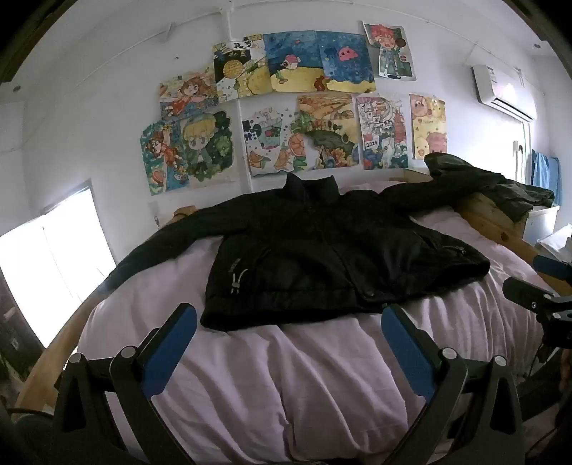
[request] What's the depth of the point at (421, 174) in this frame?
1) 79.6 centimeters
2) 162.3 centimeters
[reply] 1)
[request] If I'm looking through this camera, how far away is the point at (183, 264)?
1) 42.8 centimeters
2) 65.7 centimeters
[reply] 1)
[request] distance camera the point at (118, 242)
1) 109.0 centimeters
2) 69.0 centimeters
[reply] 1)
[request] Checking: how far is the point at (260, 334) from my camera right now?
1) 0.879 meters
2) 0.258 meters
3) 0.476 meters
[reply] 2)
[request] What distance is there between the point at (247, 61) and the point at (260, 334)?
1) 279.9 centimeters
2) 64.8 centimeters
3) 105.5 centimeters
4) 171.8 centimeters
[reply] 3)
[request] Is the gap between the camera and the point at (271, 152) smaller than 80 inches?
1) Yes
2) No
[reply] 1)
